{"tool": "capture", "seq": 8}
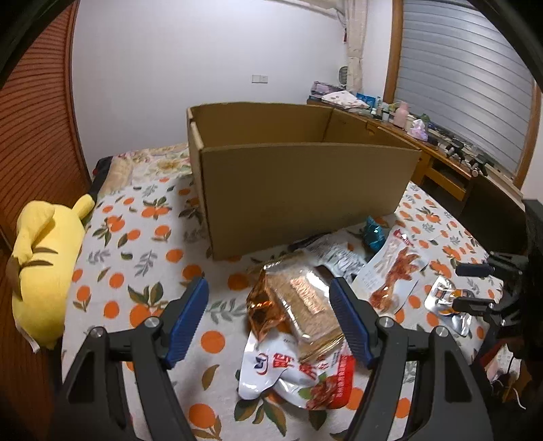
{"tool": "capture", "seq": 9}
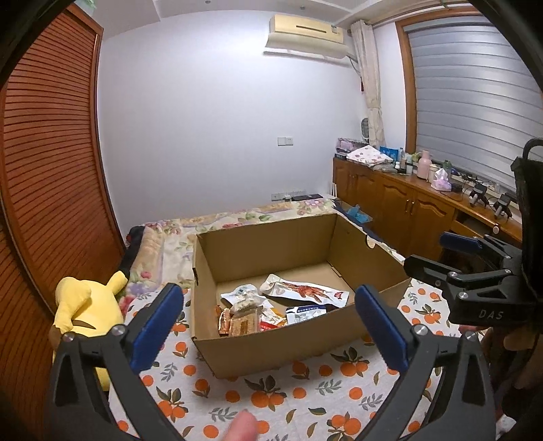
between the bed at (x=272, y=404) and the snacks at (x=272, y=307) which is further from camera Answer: The snacks, I'd say.
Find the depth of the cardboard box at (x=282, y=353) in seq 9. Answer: The depth is 23.0 cm.
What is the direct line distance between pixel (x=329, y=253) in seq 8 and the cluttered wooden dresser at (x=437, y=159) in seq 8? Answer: Just about 140.4 cm.
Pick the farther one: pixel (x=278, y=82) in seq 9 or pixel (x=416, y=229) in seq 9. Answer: Pixel (x=278, y=82) in seq 9 is further.
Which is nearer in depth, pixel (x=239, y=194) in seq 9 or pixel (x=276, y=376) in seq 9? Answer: Closer: pixel (x=276, y=376) in seq 9
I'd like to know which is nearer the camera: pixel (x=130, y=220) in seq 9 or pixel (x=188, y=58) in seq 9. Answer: Pixel (x=188, y=58) in seq 9, it seems.
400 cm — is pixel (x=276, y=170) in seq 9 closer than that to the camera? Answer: yes
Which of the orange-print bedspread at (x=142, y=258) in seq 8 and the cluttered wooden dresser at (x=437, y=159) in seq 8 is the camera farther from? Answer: That would be the cluttered wooden dresser.
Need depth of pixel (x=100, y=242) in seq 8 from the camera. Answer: Close to 21.0 cm.
